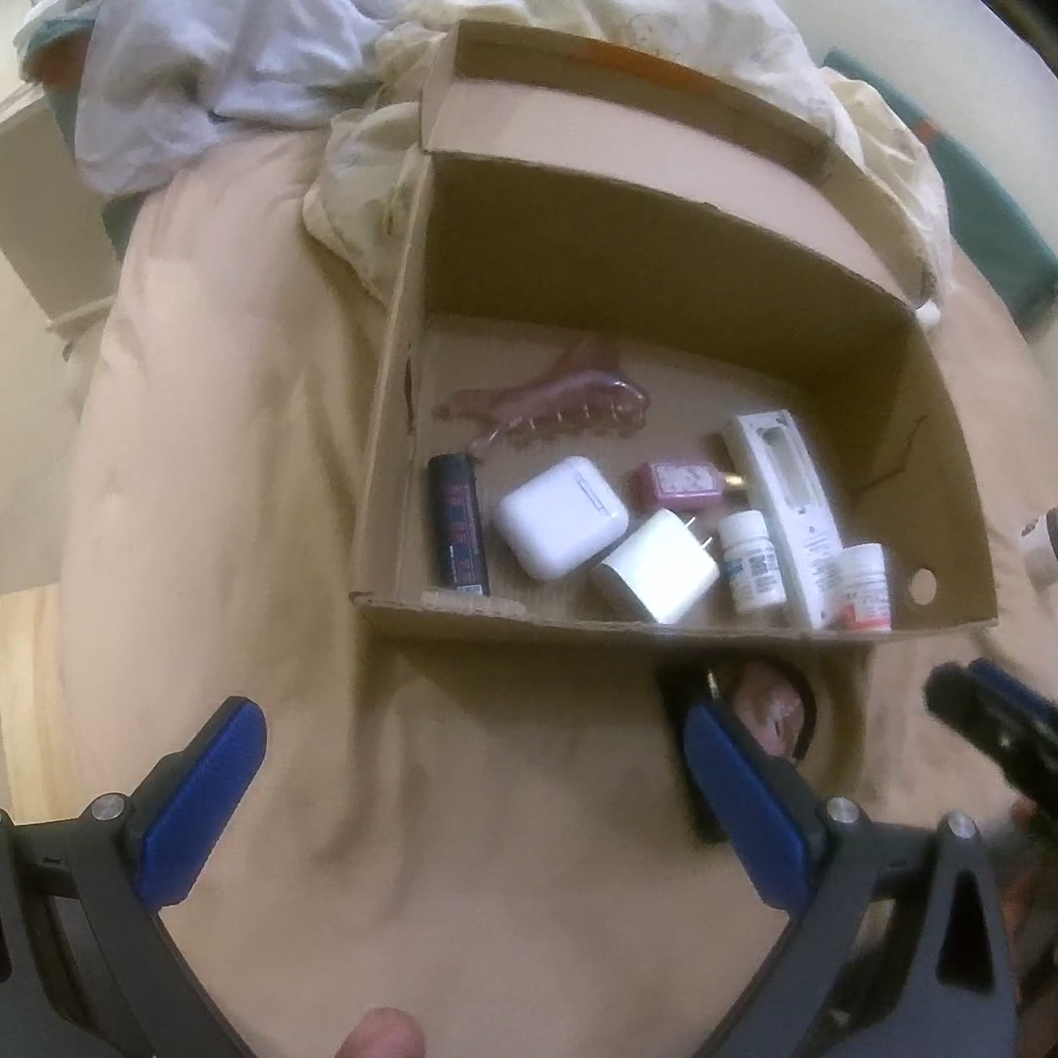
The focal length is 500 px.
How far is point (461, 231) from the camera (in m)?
0.195
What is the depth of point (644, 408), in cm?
24.2
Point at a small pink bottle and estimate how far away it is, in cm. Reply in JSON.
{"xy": [677, 484], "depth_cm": 22.7}
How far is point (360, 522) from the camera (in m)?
0.113
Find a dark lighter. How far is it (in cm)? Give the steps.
Position in the image: (456, 533)
Edge pixels: (448, 453), (463, 592)
Size in the image = sqrt((463 - 448)^2 + (592 - 453)^2) = 140 px
True size ≈ 6.3 cm
Distance from the camera = focal length * true size / size in the image = 500 * 6.3 / 140 = 22.5 cm
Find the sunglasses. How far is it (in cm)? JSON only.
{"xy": [767, 707], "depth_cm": 20.8}
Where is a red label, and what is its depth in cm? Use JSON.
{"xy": [869, 624], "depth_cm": 19.0}
